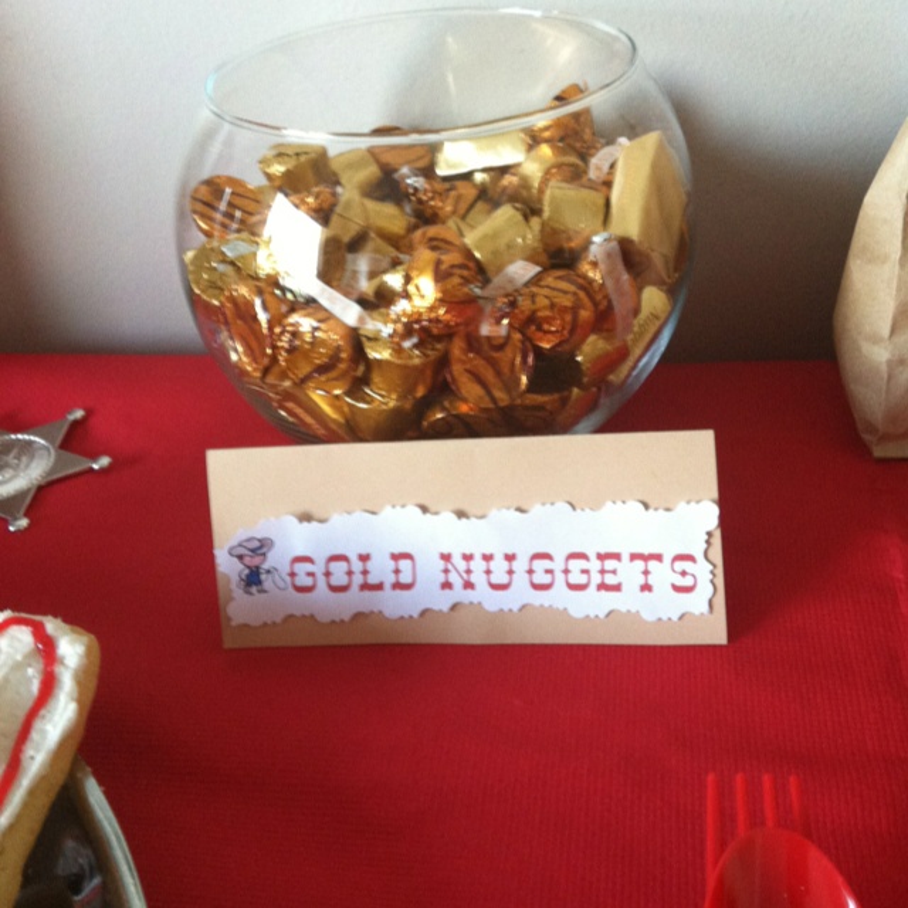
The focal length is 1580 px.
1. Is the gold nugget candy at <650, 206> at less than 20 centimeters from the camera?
no
